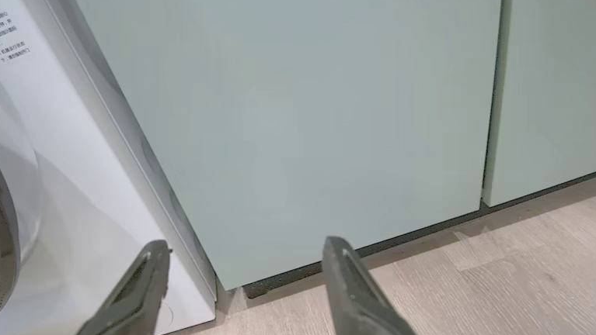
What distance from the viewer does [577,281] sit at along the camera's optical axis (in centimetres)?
60.0

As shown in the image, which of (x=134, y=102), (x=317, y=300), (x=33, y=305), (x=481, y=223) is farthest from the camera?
(x=481, y=223)

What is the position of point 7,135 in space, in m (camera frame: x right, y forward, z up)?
(-0.317, 0.375, 0.037)

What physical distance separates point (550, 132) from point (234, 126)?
1.473 ft

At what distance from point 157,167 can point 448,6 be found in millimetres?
382

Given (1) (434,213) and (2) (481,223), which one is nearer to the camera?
(1) (434,213)

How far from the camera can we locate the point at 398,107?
487 millimetres

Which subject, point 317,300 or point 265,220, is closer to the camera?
point 265,220

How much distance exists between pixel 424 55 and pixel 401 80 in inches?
1.39

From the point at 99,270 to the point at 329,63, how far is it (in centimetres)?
40.6

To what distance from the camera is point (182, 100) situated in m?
0.401

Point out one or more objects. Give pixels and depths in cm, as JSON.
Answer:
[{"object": "white washing machine", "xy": [71, 164], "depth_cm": 39.6}, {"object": "pale green cabinets", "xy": [329, 63], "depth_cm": 43.0}]

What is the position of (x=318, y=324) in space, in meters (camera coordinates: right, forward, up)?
(0.033, 0.608, -0.254)

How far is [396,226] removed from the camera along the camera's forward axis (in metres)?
0.604

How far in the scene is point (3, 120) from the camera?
0.365 m

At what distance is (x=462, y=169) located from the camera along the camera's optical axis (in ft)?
1.889

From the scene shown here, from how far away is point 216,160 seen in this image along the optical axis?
453 mm

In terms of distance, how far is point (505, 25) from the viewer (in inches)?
18.62
